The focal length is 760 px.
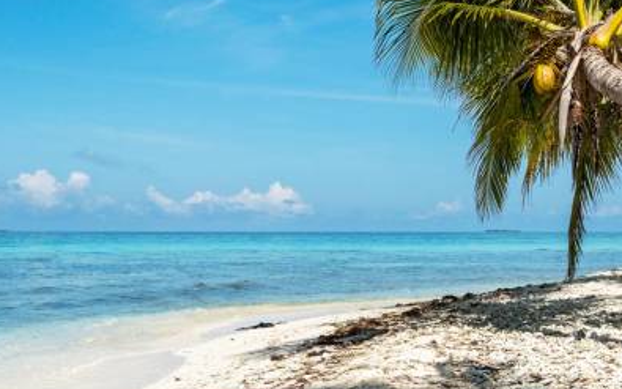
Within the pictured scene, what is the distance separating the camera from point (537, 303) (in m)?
11.7

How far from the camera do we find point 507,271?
31.8 metres

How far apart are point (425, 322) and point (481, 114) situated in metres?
2.99

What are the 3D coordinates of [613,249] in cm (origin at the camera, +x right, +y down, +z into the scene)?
(2653, 481, 6734)

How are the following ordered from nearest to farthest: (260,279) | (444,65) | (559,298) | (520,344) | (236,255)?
(520,344) → (444,65) → (559,298) → (260,279) → (236,255)

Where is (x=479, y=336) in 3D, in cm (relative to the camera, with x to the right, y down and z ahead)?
(192, 161, 875)

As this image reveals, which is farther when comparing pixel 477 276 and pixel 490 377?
pixel 477 276

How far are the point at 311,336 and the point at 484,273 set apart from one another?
67.3 feet

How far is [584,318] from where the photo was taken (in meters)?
9.47

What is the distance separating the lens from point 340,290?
911 inches

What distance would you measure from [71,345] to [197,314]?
4688 mm

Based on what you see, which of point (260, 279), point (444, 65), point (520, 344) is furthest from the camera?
point (260, 279)

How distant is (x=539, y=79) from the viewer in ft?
24.1

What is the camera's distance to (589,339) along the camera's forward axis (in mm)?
7855

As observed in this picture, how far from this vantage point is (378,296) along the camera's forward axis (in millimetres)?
20843

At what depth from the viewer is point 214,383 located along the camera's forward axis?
27.3ft

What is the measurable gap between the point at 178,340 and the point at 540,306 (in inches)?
224

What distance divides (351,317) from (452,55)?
20.4ft

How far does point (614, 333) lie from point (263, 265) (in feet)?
100

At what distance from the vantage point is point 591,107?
26.5 feet

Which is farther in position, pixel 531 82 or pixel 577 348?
pixel 531 82

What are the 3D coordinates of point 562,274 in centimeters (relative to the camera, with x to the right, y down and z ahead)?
(959, 305, 2923)
